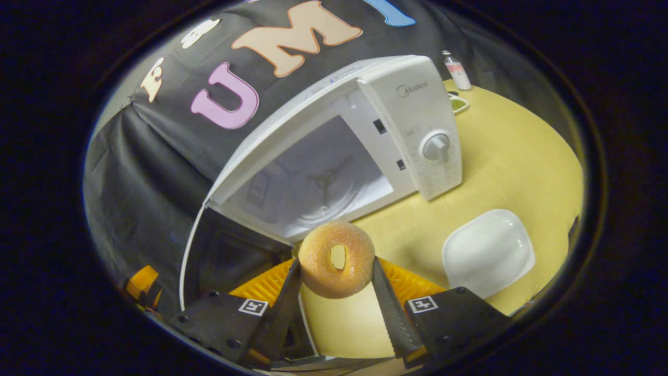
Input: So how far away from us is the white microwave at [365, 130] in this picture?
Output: Close to 18.5 cm.
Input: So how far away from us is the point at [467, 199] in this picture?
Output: Close to 23.2 cm.
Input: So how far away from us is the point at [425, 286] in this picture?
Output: Close to 8.1 cm.
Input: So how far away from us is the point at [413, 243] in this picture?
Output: Close to 25.9 cm.
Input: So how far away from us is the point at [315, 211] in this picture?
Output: Close to 37.6 cm.
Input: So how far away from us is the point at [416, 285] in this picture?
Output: Close to 8.4 cm.
